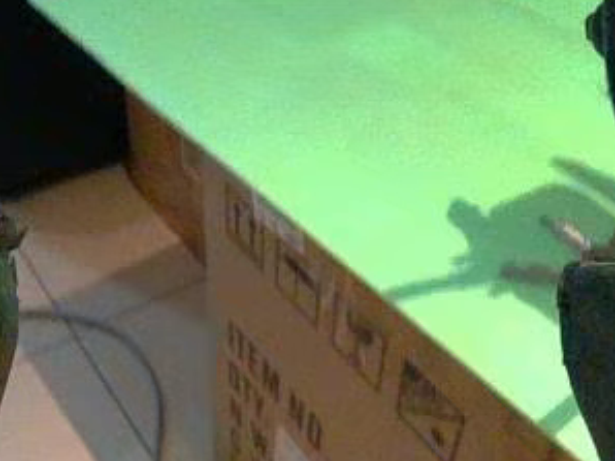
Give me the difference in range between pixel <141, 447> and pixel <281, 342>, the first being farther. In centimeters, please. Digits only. 27.3
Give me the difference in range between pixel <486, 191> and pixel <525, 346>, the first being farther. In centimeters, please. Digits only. 6.1
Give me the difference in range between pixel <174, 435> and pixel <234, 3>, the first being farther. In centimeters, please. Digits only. 40.2
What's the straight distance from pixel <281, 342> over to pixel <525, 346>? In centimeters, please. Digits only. 31.3
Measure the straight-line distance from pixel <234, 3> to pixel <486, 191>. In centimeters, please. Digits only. 19.9
